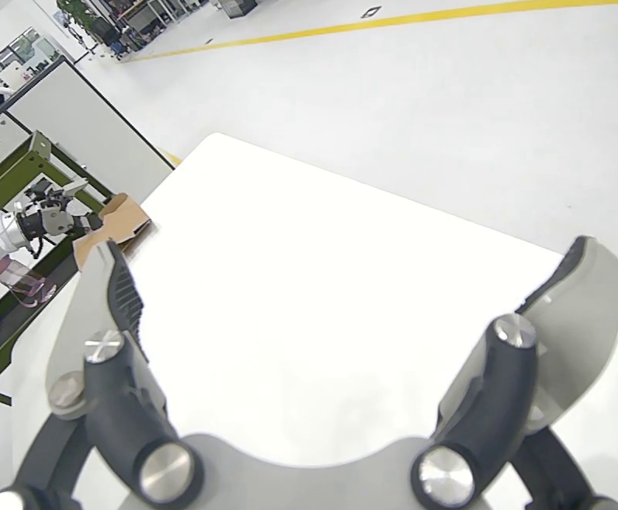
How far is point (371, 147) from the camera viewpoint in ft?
4.992

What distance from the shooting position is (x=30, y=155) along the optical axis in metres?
0.879

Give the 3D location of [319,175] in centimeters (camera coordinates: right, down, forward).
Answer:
(1.3, -11.5, 51.5)

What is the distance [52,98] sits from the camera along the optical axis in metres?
1.425

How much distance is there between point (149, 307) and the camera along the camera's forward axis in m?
0.552

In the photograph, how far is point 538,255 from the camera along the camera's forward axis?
29.5 cm

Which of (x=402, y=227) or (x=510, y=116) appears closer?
(x=402, y=227)

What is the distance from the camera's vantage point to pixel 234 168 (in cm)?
64.9

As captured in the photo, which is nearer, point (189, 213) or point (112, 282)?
point (112, 282)

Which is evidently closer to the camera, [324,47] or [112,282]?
[112,282]

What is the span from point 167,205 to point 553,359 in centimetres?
71.7

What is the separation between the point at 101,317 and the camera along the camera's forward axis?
90 mm

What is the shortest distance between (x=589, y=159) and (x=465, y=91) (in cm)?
61.9

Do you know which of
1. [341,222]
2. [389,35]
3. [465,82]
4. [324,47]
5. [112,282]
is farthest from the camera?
[324,47]

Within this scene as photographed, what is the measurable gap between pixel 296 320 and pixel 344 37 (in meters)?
2.457

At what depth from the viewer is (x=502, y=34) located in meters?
1.493

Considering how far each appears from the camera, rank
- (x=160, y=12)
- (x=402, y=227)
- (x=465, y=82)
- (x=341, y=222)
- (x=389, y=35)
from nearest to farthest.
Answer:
(x=402, y=227) → (x=341, y=222) → (x=465, y=82) → (x=389, y=35) → (x=160, y=12)

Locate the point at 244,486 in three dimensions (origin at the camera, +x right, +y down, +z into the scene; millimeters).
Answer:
(-10, 36, 61)

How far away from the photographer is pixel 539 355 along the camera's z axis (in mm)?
75

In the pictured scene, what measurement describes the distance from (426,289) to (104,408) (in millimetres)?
303

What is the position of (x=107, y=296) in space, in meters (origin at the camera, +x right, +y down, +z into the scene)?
(-0.050, 0.010, 0.094)

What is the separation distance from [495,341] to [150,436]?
0.067 meters

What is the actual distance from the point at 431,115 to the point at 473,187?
46.6 cm
